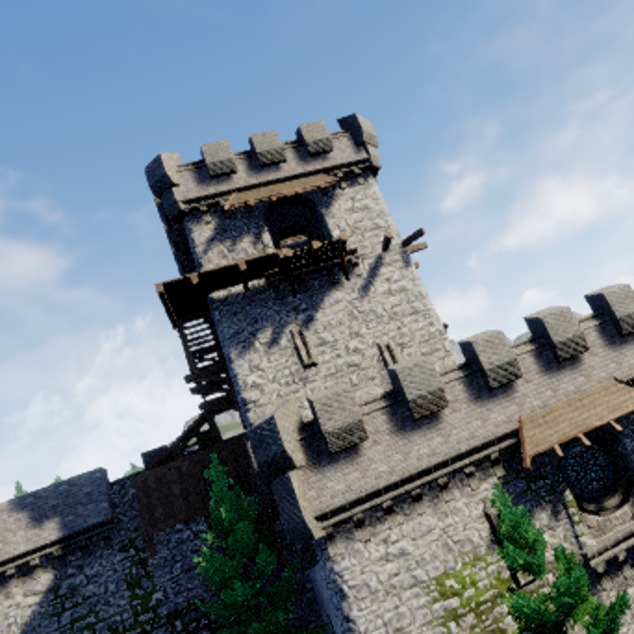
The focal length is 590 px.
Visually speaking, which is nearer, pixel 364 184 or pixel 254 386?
pixel 254 386

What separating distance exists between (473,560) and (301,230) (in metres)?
18.1

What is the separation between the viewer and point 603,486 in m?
20.8

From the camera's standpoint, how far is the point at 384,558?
19023 mm

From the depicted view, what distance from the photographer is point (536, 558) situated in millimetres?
15264

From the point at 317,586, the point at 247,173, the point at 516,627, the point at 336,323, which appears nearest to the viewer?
the point at 516,627

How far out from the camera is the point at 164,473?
32743 mm

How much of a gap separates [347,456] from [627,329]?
11.7 metres

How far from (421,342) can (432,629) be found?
1247 cm

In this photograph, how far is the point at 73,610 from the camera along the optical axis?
30482 mm

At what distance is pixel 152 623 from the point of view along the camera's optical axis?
30.3 meters

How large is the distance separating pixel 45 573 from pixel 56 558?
0.69 m

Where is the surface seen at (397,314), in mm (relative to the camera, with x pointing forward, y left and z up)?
(28134, -3959, 181)

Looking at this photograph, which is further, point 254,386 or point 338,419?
point 254,386

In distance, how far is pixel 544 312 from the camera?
21924 mm

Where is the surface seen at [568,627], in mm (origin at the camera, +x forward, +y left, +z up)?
(15157, -6531, -7978)

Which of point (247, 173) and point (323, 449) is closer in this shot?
point (323, 449)

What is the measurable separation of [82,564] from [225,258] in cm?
1587

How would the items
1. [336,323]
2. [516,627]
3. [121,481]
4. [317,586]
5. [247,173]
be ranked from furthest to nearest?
1. [121,481]
2. [247,173]
3. [336,323]
4. [317,586]
5. [516,627]

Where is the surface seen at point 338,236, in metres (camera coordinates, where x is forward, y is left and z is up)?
(29.41, -1.19, 4.06)

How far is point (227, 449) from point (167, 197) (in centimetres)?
1344

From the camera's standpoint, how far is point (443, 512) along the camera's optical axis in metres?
19.6

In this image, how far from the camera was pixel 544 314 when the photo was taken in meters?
21.5
